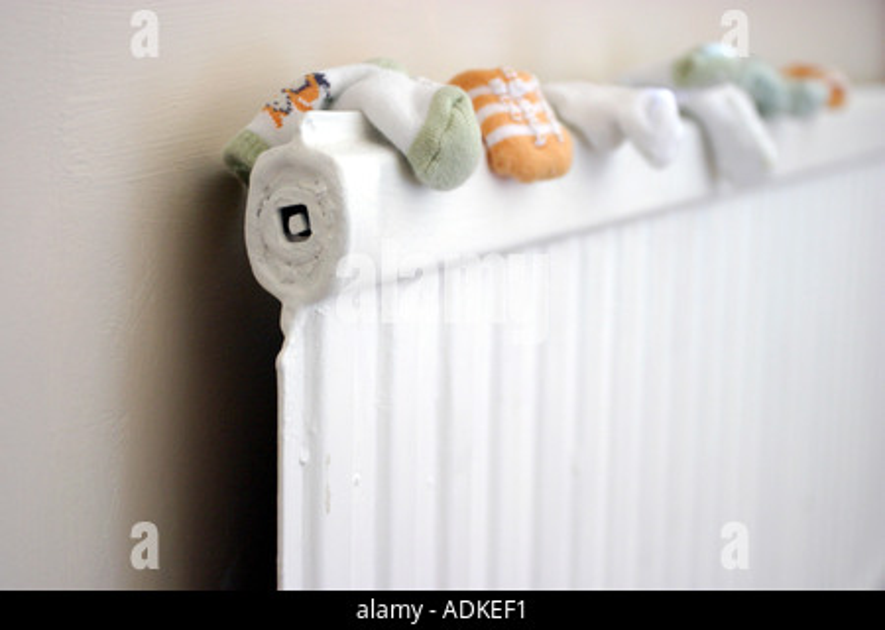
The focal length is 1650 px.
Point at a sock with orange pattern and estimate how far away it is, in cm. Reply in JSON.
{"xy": [518, 125], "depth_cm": 84.1}
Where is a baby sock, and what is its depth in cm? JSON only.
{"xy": [290, 111], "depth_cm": 77.5}
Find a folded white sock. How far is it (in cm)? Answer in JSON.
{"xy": [421, 125], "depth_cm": 77.3}
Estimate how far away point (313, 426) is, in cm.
77.8
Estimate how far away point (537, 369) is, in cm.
97.0
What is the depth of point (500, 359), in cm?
92.7
